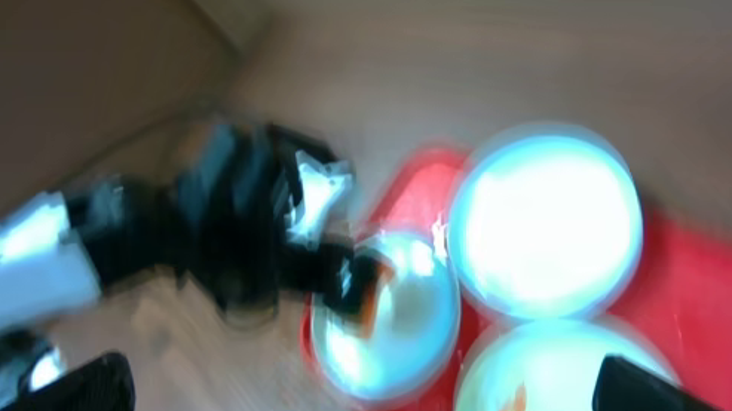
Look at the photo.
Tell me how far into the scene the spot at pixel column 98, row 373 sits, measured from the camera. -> 0.083 meters
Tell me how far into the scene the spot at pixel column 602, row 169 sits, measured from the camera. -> 0.449 meters
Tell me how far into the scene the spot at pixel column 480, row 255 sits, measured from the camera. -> 0.503 meters
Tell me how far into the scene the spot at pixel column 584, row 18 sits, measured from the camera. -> 0.567 meters
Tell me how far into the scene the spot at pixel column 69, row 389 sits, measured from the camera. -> 0.076 meters
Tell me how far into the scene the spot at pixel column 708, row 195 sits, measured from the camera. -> 0.424 meters
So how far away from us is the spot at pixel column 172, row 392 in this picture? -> 0.657 meters
